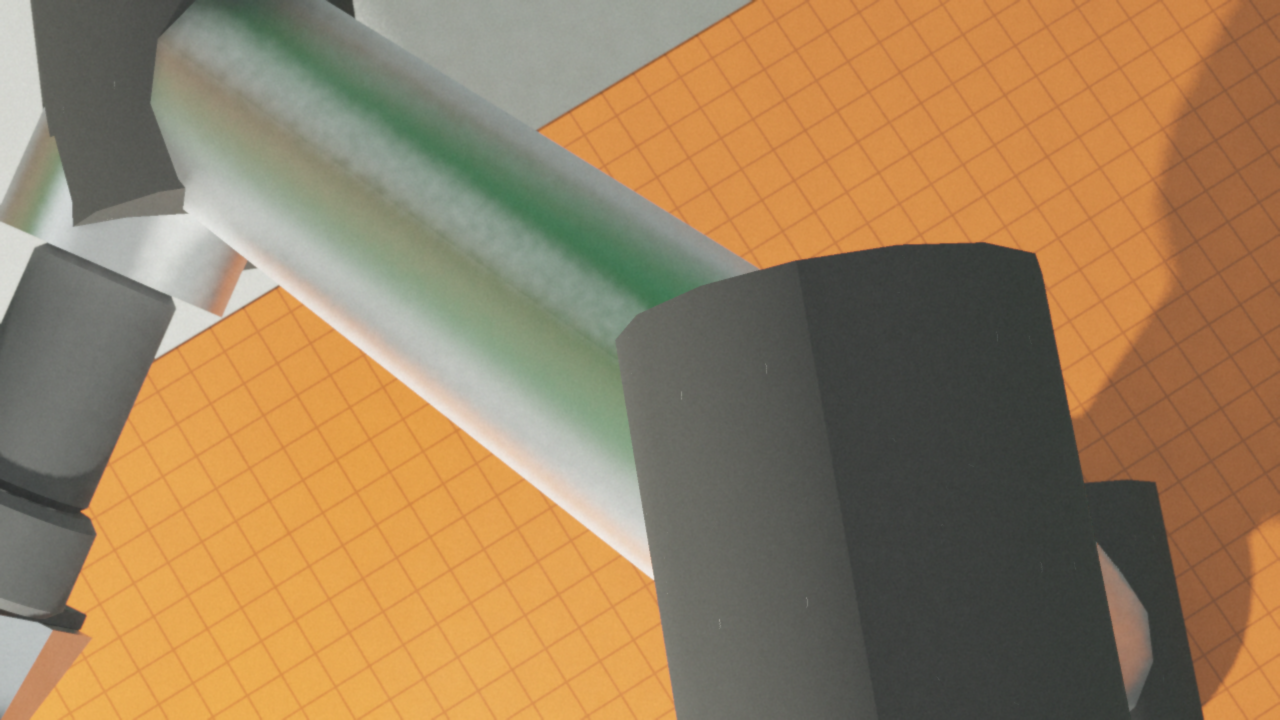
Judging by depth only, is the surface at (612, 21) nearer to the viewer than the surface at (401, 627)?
no
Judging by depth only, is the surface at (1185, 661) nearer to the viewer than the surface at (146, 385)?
yes
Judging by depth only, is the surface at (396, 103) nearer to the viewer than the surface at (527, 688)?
yes
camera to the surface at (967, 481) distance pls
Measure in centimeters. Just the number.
57.1
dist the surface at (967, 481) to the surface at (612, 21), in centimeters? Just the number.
146.1
